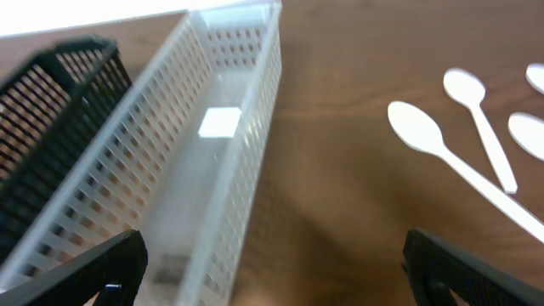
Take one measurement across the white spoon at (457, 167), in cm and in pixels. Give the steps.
Physical size ≈ 16.0 cm
Endpoints: (389, 103), (518, 225)
Size in the image = √((518 − 389)² + (225 − 103)²) = 178 px
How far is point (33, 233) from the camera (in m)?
0.200
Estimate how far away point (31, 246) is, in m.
0.194
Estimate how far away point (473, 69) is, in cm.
32.6
